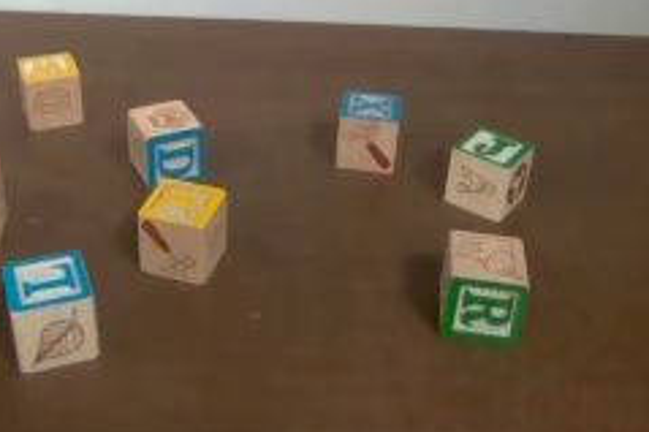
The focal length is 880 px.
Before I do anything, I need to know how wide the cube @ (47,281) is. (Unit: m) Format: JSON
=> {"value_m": 0.029}
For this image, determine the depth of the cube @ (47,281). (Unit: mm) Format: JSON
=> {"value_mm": 329}
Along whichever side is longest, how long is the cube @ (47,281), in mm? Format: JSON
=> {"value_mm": 42}
